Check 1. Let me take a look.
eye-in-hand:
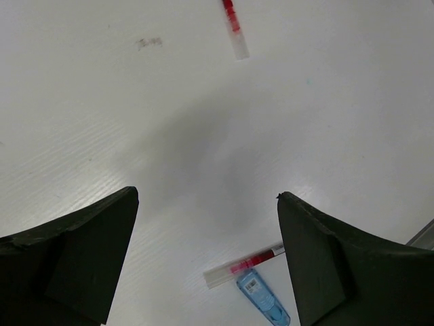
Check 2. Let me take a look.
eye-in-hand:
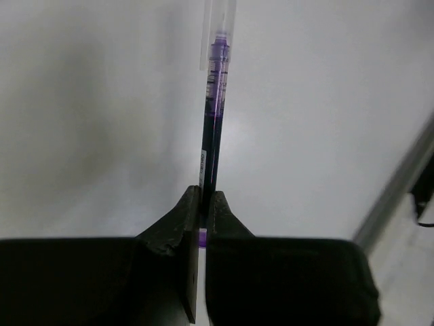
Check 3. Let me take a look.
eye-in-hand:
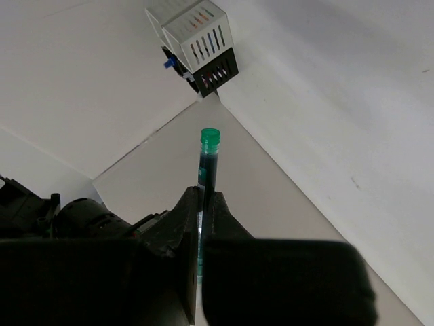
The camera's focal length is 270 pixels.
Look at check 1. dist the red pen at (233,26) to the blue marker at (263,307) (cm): 32
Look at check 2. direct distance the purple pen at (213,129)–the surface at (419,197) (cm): 50
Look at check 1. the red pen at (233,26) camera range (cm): 29
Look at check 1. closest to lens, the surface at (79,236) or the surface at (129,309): surface at (79,236)
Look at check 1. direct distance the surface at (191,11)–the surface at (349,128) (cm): 23
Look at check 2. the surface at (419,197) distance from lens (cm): 47
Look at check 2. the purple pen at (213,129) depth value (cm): 13
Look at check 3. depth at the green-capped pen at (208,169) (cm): 13
